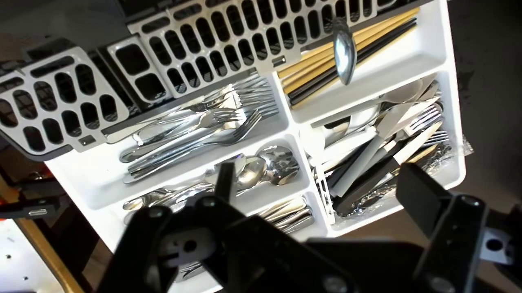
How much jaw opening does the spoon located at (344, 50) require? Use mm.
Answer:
16
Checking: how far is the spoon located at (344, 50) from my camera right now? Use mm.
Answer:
223
